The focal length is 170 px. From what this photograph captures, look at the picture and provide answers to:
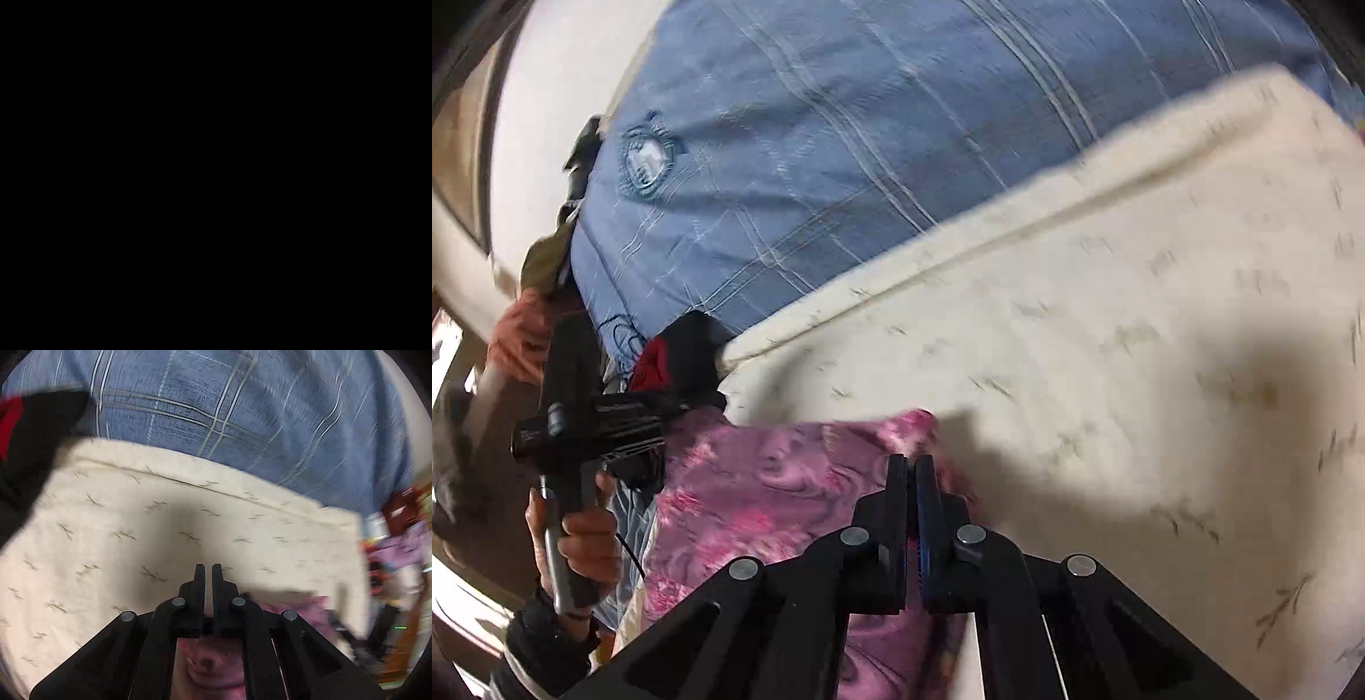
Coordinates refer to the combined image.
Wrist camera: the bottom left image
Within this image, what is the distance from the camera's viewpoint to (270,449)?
0.202 m

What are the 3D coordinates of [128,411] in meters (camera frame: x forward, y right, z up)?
(0.130, -0.090, 0.128)

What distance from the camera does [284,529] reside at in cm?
25.2

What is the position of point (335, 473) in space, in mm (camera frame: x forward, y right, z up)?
(240, 239, 108)

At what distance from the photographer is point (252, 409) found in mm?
153

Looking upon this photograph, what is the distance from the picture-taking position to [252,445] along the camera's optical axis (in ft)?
0.641

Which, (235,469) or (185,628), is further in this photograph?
(235,469)

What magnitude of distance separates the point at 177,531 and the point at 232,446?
0.419ft

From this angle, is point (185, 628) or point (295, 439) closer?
point (185, 628)

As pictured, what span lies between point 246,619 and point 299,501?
28.4 centimetres

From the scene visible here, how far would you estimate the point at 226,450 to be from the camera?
0.199 m

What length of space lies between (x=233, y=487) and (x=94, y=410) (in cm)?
21.2

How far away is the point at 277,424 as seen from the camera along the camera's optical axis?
0.561 ft

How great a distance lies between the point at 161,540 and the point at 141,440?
0.123 metres

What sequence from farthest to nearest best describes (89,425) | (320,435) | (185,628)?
(320,435), (89,425), (185,628)

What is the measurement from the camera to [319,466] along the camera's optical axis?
9.01 inches

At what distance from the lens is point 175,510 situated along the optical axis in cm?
18.6
